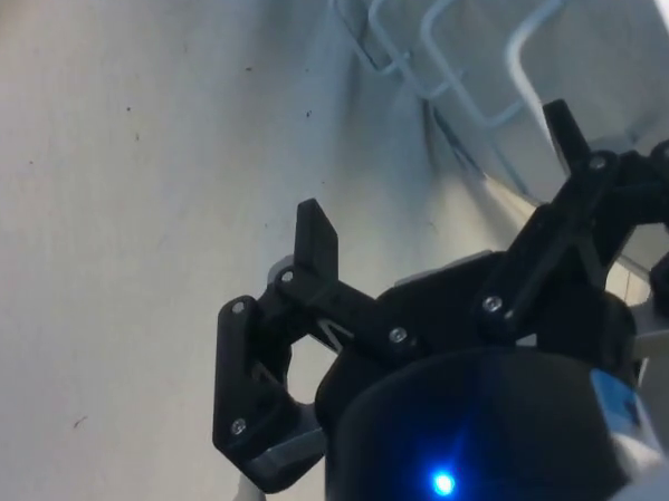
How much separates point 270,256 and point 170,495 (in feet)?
0.843

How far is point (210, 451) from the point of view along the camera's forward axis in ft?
2.052

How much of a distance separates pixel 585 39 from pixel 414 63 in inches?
10.17

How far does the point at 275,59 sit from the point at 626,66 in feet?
1.042

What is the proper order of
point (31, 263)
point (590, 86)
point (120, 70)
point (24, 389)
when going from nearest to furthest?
point (590, 86) < point (120, 70) < point (31, 263) < point (24, 389)

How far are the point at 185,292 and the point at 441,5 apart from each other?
336mm

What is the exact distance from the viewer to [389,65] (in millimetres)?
516

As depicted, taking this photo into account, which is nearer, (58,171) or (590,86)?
(590,86)

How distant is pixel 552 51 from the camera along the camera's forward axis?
254mm

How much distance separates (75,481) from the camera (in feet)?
1.976

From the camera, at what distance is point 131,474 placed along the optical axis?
0.615 m

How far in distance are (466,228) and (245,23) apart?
25.4 centimetres

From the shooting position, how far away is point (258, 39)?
0.489m

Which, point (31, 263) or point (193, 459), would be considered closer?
point (31, 263)

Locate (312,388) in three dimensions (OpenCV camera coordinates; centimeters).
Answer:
(-2.1, 12.9, 62.7)

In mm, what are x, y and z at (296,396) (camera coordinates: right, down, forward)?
(-35, 136, 628)

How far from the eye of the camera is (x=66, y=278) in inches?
20.72

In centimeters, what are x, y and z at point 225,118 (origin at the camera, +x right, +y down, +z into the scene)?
(-8.1, -9.8, 50.7)

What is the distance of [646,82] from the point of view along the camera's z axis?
21.9 cm

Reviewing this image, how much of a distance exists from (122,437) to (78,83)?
1.003 ft

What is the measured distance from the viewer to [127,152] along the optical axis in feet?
1.639

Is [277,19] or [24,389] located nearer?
[277,19]

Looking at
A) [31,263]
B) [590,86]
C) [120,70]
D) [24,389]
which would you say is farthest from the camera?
[24,389]
